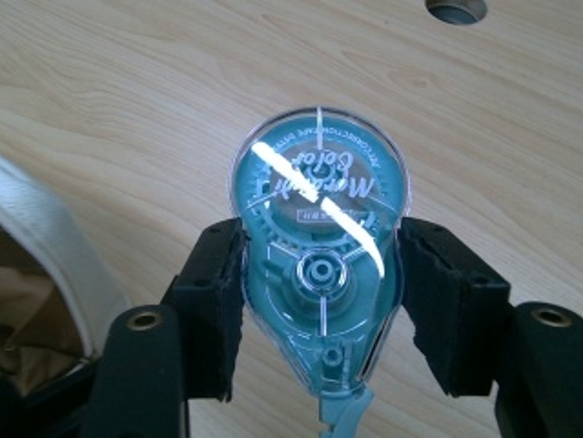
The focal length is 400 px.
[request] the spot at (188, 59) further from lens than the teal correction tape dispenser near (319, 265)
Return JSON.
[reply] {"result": true}
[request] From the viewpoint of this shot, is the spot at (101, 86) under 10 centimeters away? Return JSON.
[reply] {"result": false}
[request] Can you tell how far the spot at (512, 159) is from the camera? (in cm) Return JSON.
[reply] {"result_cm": 25.2}
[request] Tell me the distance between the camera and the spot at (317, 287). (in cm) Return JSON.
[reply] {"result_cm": 8.5}
